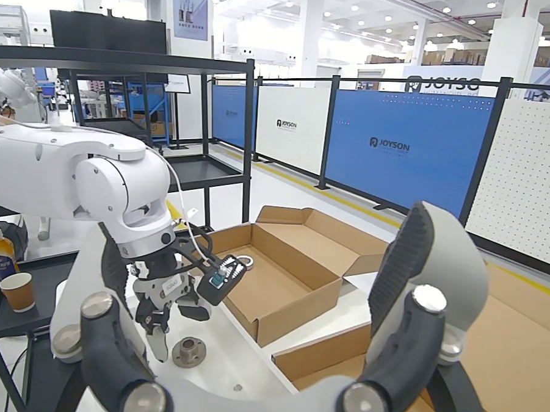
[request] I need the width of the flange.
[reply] Something like 52 millimeters.
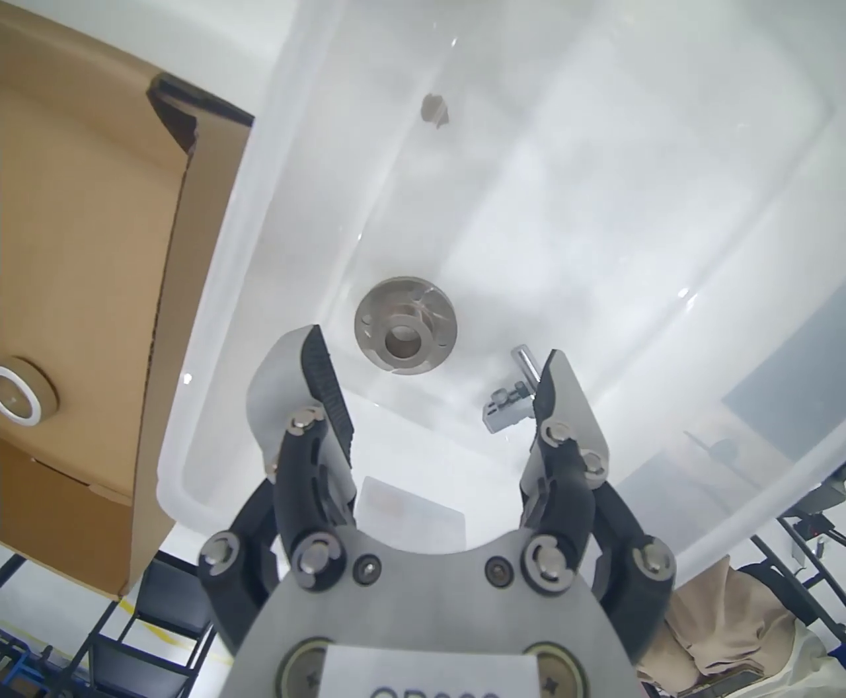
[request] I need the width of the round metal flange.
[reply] Something like 54 millimeters.
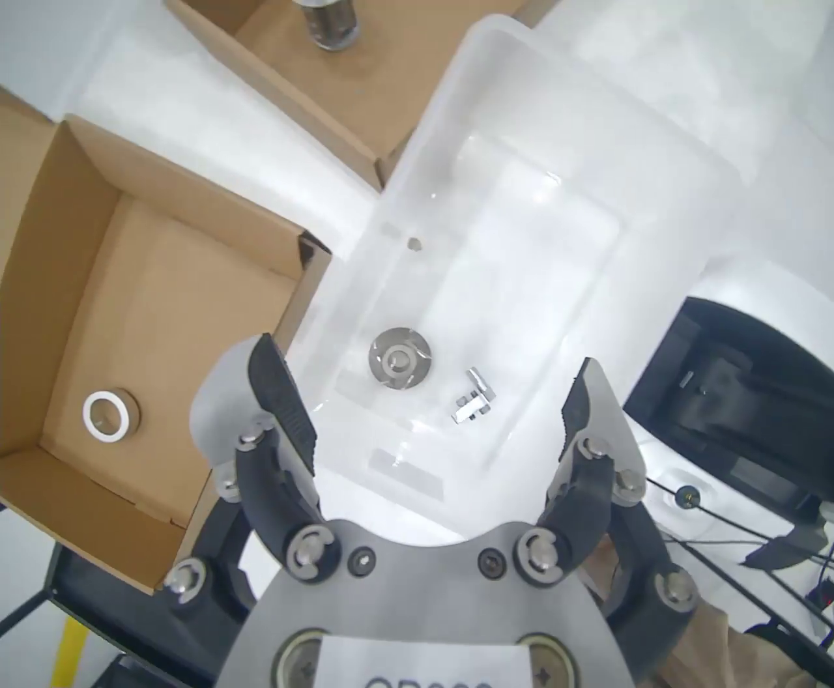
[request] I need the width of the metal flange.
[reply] Something like 55 millimeters.
